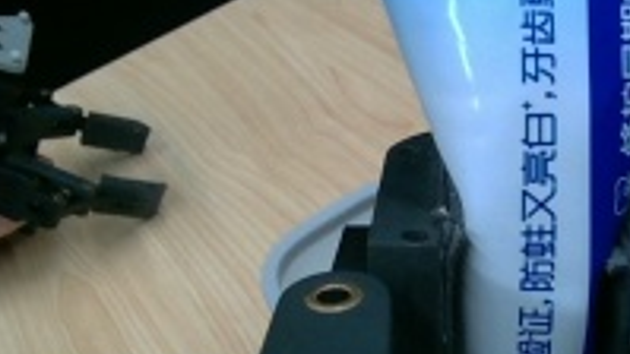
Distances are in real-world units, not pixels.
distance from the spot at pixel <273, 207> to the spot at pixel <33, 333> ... 15 centimeters
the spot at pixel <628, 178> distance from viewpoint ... 7 centimeters
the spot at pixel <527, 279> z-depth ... 7 centimeters
